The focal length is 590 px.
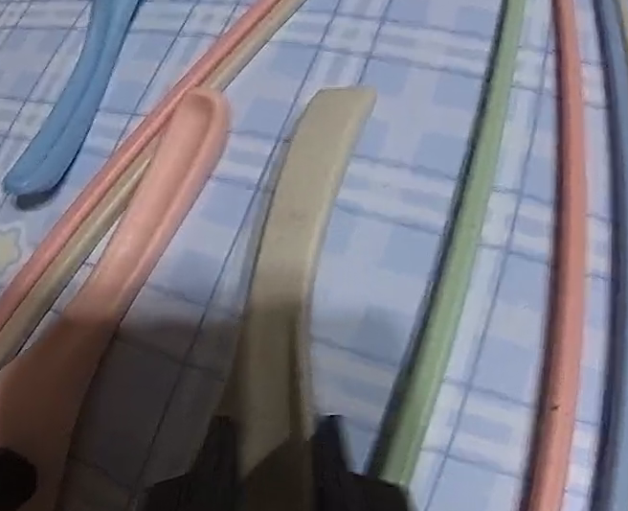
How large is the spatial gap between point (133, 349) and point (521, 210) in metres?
0.106

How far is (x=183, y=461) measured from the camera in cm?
13.4

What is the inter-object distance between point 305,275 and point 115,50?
0.111m

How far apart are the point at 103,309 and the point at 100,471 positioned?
1.68 inches

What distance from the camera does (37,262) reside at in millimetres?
158

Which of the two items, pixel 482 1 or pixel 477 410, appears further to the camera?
pixel 482 1

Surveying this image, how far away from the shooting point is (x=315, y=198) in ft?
0.491

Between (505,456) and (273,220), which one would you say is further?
(273,220)

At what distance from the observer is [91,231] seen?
0.160 m

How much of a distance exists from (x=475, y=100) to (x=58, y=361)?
0.132 meters

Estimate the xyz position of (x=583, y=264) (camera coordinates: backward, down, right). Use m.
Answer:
(-0.132, 0.002, 0.065)

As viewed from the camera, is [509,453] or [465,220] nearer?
[509,453]

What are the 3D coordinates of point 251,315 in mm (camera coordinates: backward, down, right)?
(-140, 14, -15)

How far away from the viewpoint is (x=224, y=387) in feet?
0.456

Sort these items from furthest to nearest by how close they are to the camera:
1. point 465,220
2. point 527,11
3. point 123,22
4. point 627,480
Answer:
point 123,22 → point 527,11 → point 465,220 → point 627,480

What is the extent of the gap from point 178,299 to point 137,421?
1.31 inches

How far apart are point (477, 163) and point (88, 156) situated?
0.117 meters

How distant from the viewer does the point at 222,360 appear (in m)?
0.142

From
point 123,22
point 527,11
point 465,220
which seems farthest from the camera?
point 123,22

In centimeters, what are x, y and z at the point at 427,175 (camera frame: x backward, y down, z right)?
(-15.0, -2.1, 2.9)

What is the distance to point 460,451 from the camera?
0.405 ft

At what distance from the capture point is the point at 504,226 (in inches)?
5.54

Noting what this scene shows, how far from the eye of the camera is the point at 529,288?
13.4 centimetres
